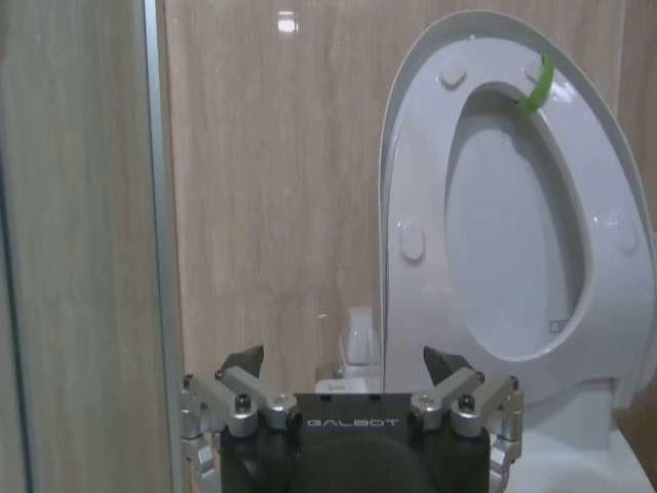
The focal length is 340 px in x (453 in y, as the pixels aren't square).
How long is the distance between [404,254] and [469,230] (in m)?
0.16

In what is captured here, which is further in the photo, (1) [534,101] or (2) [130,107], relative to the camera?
(2) [130,107]

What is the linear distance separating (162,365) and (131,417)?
100 millimetres

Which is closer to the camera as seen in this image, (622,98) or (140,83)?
(140,83)

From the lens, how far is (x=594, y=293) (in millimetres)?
452

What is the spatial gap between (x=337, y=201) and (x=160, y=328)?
45.2 cm

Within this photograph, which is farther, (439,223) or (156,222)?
(156,222)

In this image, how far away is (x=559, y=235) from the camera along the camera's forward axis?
20.75 inches

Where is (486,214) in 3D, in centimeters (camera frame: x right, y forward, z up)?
(24.5, 52.7, 4.4)

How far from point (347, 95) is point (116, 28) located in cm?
50.2

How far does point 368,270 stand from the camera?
0.80 meters

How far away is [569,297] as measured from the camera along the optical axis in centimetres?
52.1

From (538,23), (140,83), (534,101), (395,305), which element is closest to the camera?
(395,305)

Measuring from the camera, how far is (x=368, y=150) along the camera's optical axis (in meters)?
0.77

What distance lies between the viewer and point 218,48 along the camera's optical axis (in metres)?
0.74

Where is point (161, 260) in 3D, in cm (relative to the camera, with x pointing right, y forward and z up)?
(-37.8, 73.9, -1.5)

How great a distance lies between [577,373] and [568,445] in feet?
0.32

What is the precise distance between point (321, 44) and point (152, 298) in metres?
0.57

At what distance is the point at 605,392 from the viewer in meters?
0.50

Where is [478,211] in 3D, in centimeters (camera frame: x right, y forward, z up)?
(23.3, 52.6, 4.8)

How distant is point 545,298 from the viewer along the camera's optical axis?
20.91 inches

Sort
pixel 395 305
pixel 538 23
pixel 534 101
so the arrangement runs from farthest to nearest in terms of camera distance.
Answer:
pixel 538 23
pixel 534 101
pixel 395 305

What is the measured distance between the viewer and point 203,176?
75.3cm
